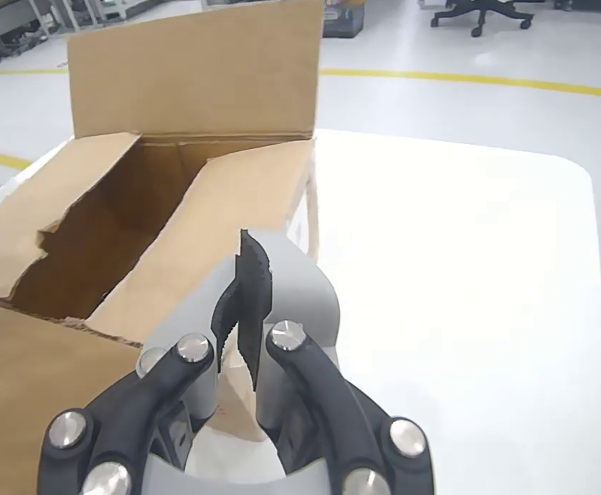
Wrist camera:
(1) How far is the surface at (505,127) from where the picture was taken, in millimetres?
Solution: approx. 1659 millimetres
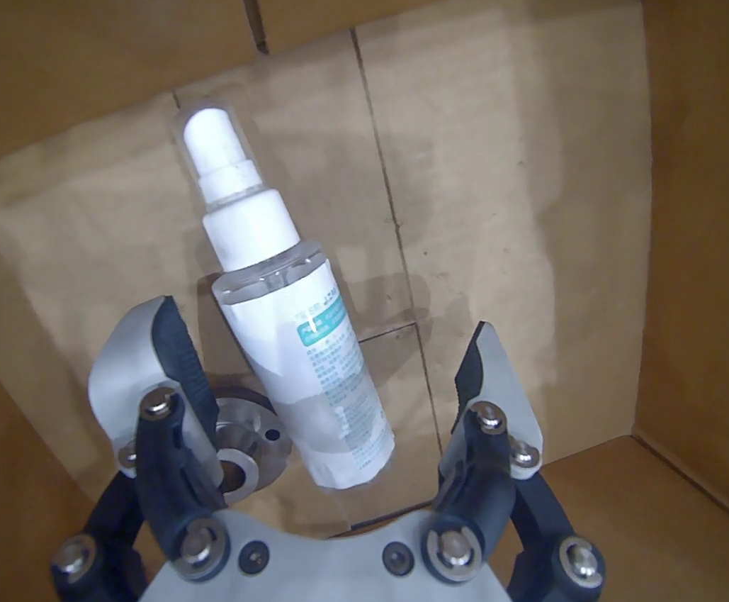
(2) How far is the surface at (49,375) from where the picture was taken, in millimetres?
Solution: approx. 131 millimetres
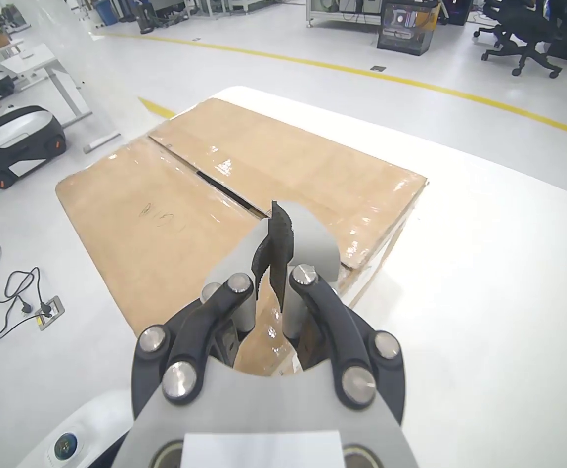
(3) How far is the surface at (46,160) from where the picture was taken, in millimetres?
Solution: approx. 1630 millimetres
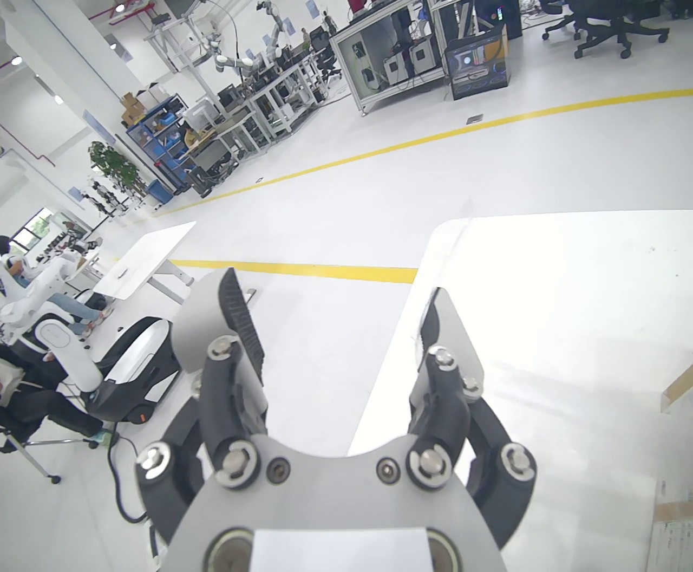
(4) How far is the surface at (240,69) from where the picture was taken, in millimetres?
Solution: approx. 3576 millimetres
